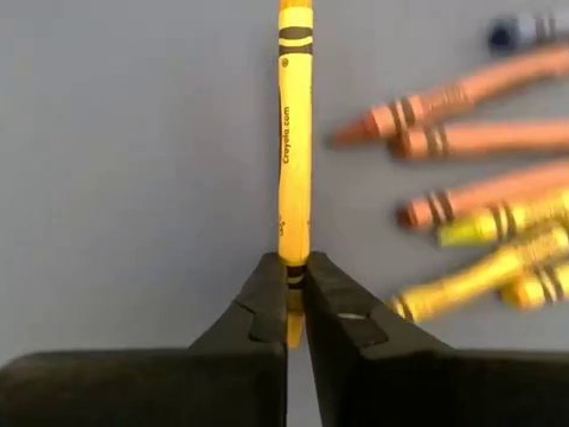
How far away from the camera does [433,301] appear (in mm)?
114

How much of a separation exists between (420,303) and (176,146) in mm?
83

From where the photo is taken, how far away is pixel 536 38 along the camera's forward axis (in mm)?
123

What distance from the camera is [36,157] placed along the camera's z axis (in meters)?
0.102

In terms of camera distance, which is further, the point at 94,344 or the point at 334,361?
the point at 94,344

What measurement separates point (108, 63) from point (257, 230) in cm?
6.3

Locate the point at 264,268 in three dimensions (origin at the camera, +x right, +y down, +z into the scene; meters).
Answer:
(-0.005, 0.013, 0.094)

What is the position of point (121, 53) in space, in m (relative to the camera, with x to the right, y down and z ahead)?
(-0.046, -0.045, 0.106)

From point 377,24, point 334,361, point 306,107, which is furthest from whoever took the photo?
point 377,24

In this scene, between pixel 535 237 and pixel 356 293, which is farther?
pixel 535 237

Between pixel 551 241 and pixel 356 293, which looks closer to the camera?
pixel 356 293

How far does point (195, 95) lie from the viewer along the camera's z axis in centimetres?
10.9

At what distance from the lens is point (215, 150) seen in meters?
0.110

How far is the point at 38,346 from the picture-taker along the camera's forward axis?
101mm

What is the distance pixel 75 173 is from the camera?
0.340 ft

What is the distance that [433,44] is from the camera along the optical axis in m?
0.122

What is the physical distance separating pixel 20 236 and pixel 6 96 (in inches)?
1.53

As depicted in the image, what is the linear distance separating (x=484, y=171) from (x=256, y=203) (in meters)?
0.072

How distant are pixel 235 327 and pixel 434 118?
0.292ft

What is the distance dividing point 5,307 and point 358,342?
0.096 meters

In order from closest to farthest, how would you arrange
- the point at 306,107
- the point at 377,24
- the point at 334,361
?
the point at 334,361, the point at 306,107, the point at 377,24

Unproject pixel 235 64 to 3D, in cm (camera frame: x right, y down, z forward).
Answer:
(-1.4, -4.3, 11.1)

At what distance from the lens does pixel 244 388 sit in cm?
3.5
